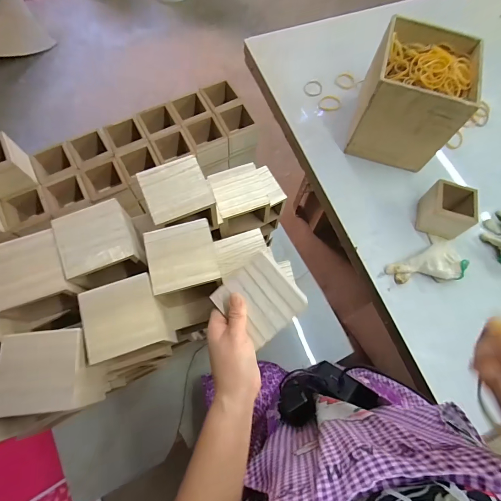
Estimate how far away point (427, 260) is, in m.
0.74
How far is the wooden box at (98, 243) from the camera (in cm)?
45.6
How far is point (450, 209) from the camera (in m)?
0.73
